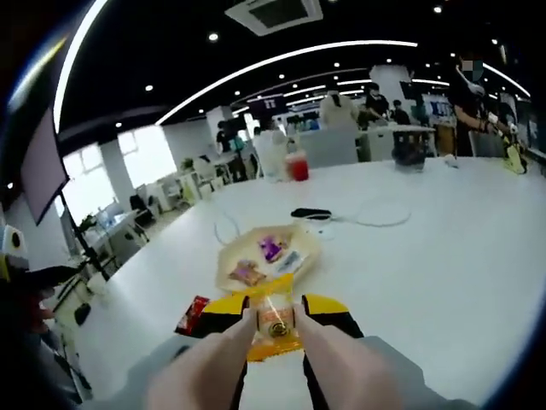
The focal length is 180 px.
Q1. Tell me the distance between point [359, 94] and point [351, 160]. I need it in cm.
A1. Approximately 553.3 cm.

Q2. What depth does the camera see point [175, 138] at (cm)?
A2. About 497.9 cm from the camera.

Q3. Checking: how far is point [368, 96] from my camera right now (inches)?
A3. About 114.3 in.

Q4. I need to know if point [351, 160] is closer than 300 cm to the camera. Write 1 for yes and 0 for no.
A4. 1

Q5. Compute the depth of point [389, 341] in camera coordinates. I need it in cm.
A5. Somewhere near 14.8 cm.

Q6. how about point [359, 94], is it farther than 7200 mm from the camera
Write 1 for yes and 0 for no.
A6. 0

